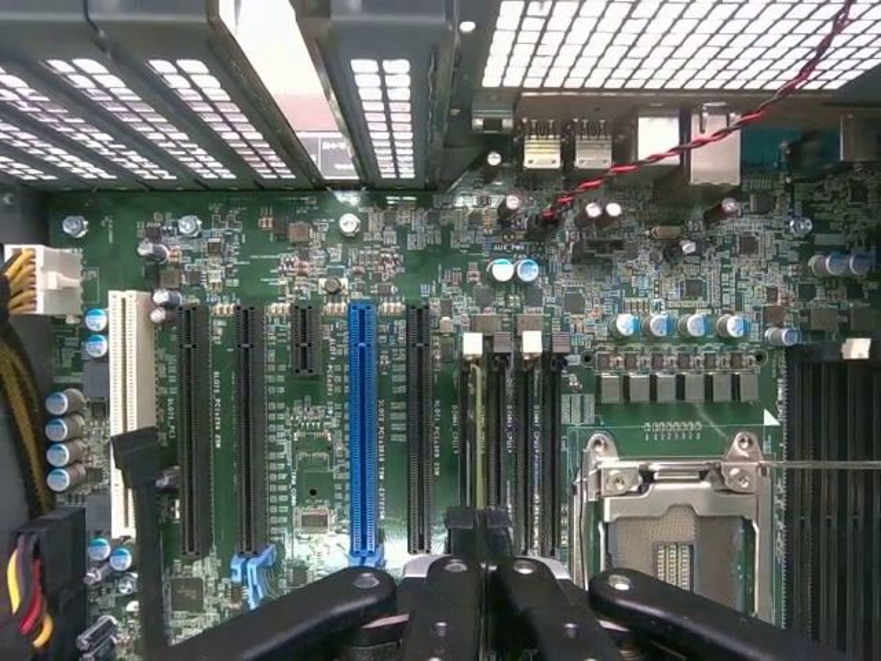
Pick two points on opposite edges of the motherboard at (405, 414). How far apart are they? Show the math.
Physical size ≈ 26.7 cm
Edge pixels: (56, 426), (783, 402)
Size in pixels = √((783 - 56)² + (426 - 402)²) = 727 px
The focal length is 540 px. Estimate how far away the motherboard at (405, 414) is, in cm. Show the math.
Distance = focal length × physical size / size in pixels = 540 × 26.7 / 727 = 19.8 cm
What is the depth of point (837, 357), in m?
0.187
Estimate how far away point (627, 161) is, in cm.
18.5
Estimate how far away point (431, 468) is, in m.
0.200
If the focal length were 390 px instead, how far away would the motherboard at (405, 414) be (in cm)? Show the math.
Distance = focal length × physical size / size in pixels = 390 × 26.7 / 727 = 14.3 cm
